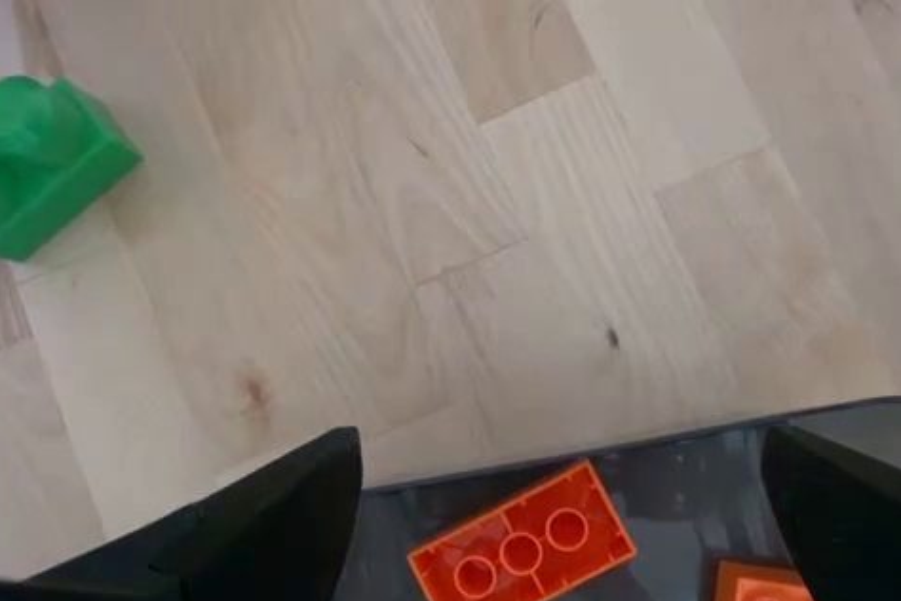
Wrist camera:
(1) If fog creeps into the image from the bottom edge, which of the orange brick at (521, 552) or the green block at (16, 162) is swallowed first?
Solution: the orange brick
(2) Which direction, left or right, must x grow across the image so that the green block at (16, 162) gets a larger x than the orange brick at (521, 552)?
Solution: left
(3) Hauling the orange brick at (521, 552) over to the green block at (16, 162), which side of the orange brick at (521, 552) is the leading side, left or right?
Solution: left
